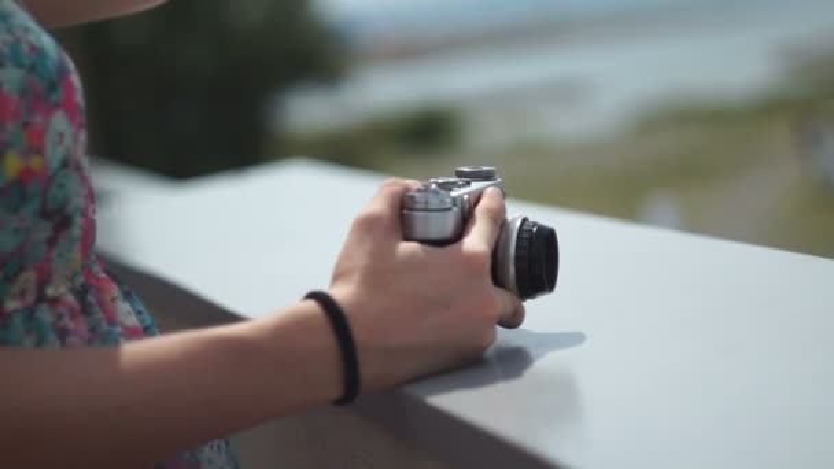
Question: Set the gripper width for the camera lens at (526, 258): how wide is it?
Answer: 1.8 inches

Question: For this image, determine the depth of the vintage camera at (513, 240).
Answer: 36.6 inches

Question: Report the depth value at the camera lens at (526, 258).
Answer: 36.6 inches

Question: Measure the black hair tie bracelet at (343, 344) for me, longest side.
Answer: 2.2 inches

